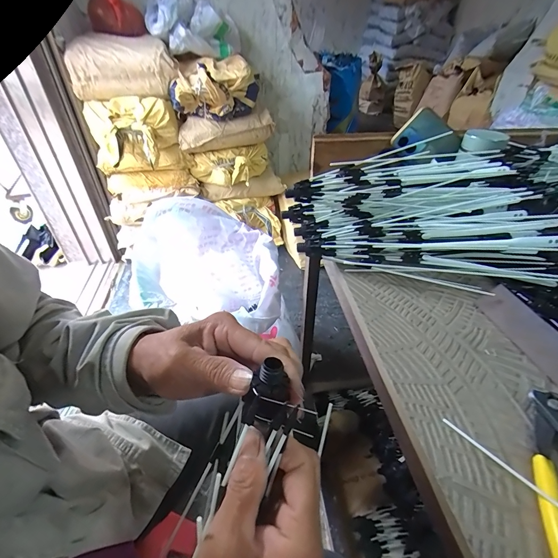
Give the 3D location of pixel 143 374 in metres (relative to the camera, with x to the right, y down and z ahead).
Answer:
(-0.098, 0.069, 0.226)

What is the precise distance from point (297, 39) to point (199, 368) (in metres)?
2.34

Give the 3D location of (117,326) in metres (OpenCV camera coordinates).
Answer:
(-0.134, 0.040, 0.260)

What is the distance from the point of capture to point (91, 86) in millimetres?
1310

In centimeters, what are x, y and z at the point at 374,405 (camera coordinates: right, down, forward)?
(27.3, 36.4, 90.1)

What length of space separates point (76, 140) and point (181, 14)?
0.85 metres

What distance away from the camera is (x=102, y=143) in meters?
1.44

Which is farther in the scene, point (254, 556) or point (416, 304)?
point (416, 304)

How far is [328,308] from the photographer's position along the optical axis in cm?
154.1

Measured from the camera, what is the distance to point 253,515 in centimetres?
16.6

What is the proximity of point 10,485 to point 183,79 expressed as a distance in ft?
5.17

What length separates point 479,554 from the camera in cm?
19.4

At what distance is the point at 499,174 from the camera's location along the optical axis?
426 mm

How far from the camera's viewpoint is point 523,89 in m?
2.13

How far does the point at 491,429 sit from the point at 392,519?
60.5cm

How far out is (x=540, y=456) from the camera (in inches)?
9.07

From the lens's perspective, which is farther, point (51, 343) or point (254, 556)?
point (51, 343)

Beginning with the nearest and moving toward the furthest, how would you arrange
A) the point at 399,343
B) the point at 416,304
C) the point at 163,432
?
the point at 399,343
the point at 416,304
the point at 163,432

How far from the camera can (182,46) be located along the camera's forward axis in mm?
1450

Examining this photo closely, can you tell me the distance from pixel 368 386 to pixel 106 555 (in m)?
0.89

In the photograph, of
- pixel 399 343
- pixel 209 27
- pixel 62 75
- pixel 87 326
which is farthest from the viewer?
pixel 209 27

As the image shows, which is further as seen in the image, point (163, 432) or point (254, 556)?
point (163, 432)

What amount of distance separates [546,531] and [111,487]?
1.233ft
